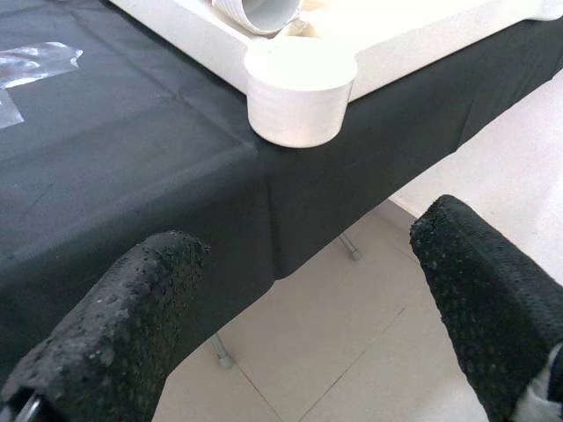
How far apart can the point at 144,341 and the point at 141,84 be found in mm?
208

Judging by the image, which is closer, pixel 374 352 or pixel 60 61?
pixel 60 61

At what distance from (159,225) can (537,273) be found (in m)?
0.146

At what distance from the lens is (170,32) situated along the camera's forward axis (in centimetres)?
26.0

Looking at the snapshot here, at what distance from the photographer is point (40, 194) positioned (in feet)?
0.528

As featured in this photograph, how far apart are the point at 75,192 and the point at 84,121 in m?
0.059

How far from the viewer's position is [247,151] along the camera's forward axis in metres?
0.192

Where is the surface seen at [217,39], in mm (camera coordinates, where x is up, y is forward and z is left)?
(106, 220, 42)

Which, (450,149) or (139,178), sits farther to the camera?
(450,149)

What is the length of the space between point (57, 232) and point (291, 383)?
754 millimetres

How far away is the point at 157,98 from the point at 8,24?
16.2 cm

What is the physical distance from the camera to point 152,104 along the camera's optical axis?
216 millimetres

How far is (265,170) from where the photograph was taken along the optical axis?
196mm

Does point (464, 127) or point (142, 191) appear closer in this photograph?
point (142, 191)

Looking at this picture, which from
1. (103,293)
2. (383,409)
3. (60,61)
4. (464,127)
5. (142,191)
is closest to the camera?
(103,293)

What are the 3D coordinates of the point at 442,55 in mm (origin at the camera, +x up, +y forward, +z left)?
(117, 270, -120)

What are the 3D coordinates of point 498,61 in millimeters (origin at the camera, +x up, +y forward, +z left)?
(135, 324, -196)

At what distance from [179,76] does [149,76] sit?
0.020 metres

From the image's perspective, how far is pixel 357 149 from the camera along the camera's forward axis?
0.241 m

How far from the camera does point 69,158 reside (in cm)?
17.9

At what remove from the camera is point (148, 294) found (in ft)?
0.225

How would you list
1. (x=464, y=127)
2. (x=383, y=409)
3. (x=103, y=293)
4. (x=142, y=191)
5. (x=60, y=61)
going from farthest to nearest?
(x=383, y=409) → (x=464, y=127) → (x=60, y=61) → (x=142, y=191) → (x=103, y=293)

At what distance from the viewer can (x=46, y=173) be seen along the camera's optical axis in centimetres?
17.1
